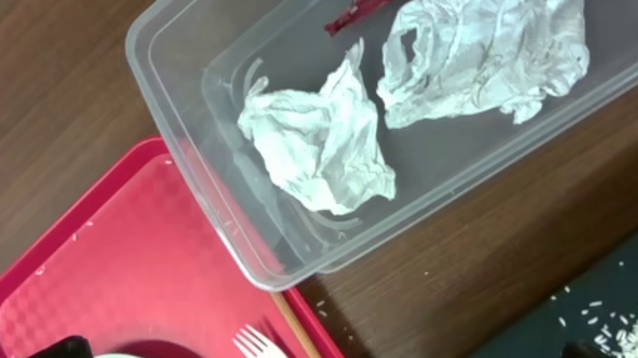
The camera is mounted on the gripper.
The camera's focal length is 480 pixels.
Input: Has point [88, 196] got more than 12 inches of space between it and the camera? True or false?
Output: true
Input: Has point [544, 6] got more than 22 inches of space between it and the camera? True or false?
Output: false
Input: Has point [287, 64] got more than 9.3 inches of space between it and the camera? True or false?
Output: true
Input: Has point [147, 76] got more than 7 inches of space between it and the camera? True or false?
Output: true
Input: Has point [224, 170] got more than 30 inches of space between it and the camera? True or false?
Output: false
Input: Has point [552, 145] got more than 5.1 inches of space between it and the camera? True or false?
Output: true
